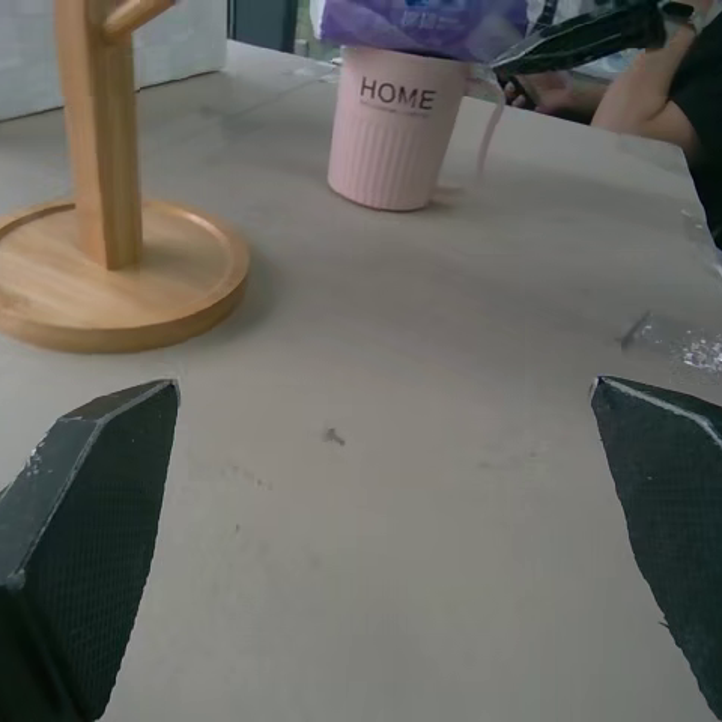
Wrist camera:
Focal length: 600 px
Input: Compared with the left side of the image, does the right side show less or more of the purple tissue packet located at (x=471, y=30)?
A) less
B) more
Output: B
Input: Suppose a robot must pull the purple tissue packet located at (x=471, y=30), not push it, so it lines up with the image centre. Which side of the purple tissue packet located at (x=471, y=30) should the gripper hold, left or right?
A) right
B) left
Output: B
